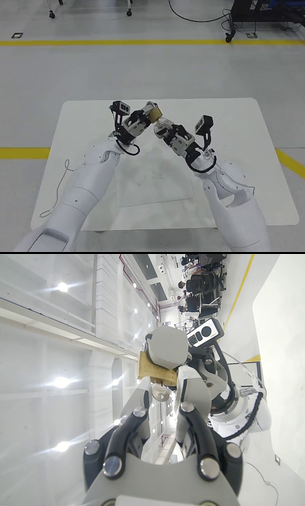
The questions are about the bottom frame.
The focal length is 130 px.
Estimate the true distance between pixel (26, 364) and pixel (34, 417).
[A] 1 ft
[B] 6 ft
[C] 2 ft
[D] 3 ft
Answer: [D] 3 ft
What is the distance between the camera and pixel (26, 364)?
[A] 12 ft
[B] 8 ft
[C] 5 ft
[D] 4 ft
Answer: [B] 8 ft
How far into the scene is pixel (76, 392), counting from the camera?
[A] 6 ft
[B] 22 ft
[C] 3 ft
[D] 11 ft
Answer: [D] 11 ft
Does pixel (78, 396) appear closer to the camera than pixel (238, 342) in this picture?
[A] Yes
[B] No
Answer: [B] No
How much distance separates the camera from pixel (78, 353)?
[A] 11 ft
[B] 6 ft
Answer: [A] 11 ft
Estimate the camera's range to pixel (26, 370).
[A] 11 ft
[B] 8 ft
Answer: [B] 8 ft
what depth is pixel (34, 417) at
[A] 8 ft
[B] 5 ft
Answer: [A] 8 ft
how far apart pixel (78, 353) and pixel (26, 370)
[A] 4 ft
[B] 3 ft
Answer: [A] 4 ft
